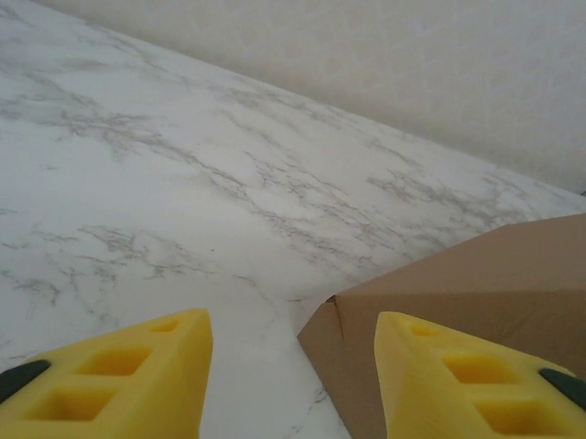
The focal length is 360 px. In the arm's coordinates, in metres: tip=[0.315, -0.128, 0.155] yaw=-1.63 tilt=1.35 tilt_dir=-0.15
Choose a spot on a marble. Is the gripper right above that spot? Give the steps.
Marble: pixel (171, 183)
Going straight down, the gripper lands: below the image
Gap right in the image: about -0.065 m
Gap up in the image: about 0.202 m
Image right, in the arm's axes = (cos(yaw), sin(yaw)) = (cos(-1.63), sin(-1.63)) = (-0.059, -0.998)
Image up, in the arm's axes = (-sin(yaw), cos(yaw)) = (0.998, -0.059)
Move = gap right * image right + gap up * image up = -0.065 * (-0.059, -0.998) + 0.202 * (0.998, -0.059) = (0.205, 0.053) m
New position = tip + move = (0.315, -0.128) + (0.205, 0.053) = (0.520, -0.075) m
Length of the move = sqrt(0.205^2 + 0.053^2) = 0.212 m
Lined up (within 0.02 m)? 0.212 >= 0.02, so no
